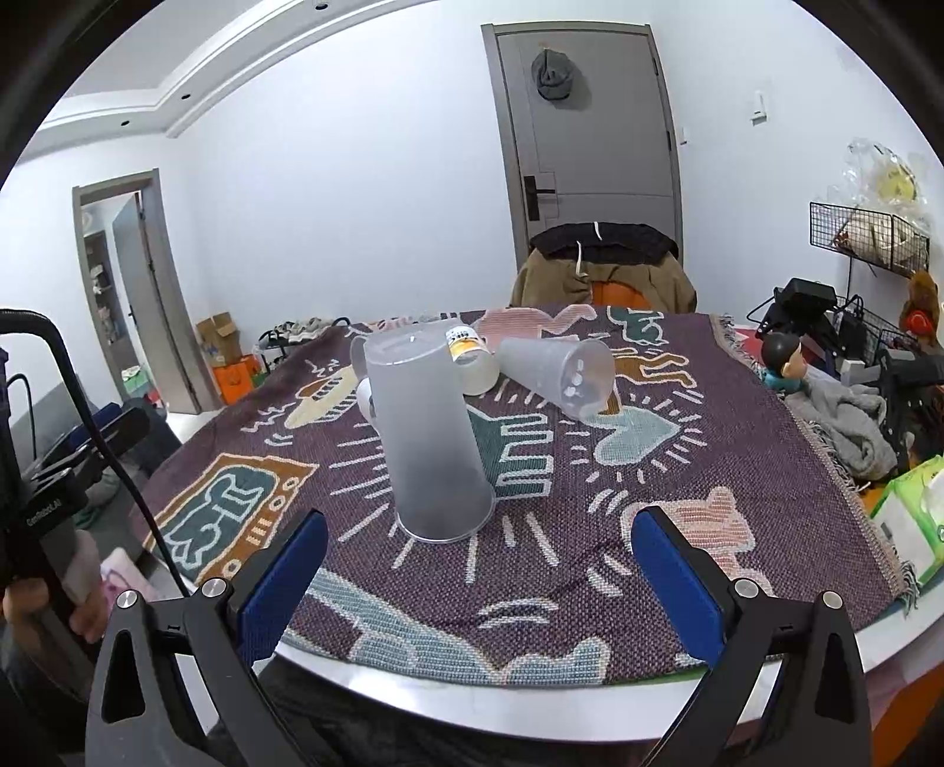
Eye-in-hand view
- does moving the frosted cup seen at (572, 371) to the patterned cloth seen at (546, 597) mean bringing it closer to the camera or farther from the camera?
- closer
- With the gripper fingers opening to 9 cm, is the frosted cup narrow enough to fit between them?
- yes
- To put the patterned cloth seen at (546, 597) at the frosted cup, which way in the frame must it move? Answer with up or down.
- up
